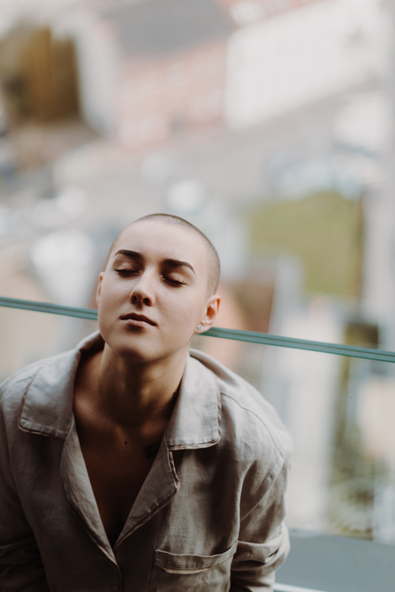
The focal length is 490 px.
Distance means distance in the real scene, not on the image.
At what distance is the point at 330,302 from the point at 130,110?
8.93m

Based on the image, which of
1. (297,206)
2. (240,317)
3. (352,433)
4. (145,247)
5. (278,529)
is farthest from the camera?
(297,206)

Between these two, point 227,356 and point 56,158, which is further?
point 56,158

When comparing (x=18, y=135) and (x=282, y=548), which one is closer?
(x=282, y=548)

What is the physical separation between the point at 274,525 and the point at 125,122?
16438mm

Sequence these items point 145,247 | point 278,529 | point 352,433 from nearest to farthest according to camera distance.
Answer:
point 145,247 → point 278,529 → point 352,433

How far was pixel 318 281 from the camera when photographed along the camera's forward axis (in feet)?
43.3

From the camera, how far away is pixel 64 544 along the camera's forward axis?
0.79 m

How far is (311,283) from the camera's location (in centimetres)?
1312

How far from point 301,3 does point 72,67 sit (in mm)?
8197

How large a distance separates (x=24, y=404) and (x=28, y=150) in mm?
16227

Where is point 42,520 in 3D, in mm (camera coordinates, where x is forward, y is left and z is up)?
(795, 250, -363)

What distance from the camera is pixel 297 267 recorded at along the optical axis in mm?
13539

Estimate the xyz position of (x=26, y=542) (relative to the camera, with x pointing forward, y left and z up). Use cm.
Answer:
(87, 30, -43)

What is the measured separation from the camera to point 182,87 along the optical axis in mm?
16219

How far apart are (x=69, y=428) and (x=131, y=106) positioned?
16571mm

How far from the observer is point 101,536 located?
0.77 metres

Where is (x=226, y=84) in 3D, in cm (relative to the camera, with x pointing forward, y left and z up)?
(1641, -95, 704)

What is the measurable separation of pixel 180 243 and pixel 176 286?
2.6 inches

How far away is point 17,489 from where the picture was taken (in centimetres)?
82

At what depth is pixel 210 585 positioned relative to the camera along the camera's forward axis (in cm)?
84

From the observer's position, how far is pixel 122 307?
718mm
